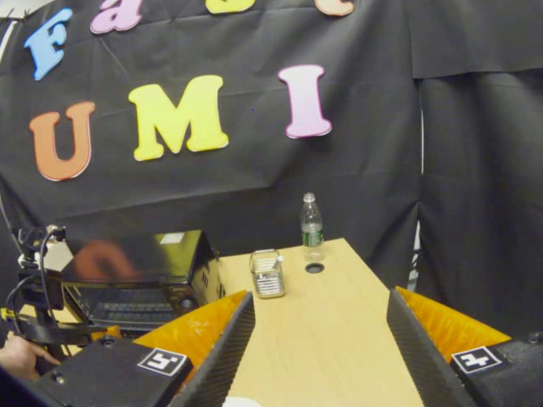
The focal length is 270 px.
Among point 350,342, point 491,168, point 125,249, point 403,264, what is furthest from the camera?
point 403,264

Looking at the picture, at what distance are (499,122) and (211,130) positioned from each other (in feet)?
3.217

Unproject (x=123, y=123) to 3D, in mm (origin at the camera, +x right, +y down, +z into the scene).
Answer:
(-566, -319, 846)

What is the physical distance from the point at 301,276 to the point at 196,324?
61.7cm

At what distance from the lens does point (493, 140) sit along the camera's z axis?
60.3cm

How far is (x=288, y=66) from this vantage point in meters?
0.882

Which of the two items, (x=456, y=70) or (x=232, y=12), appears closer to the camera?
(x=456, y=70)

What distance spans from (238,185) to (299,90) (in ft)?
1.505

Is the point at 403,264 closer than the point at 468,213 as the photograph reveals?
No

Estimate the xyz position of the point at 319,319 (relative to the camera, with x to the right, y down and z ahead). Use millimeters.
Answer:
(95, 287, 528)

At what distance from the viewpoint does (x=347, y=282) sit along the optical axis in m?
0.638

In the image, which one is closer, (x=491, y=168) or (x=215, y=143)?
(x=491, y=168)

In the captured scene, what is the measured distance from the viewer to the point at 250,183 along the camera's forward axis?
976 millimetres

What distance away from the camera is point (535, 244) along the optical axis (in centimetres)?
48.4

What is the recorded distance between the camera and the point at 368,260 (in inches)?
44.58

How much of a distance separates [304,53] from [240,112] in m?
0.359

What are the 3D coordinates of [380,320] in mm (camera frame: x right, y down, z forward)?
(219, 287, 483)

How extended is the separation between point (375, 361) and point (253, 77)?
1.023m

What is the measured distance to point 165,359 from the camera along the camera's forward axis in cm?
7.2

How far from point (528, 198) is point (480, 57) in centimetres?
54.6

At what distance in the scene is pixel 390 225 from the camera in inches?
42.58

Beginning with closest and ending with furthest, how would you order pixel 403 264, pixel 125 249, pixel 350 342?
pixel 350 342 < pixel 125 249 < pixel 403 264

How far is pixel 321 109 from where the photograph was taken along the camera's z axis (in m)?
0.929
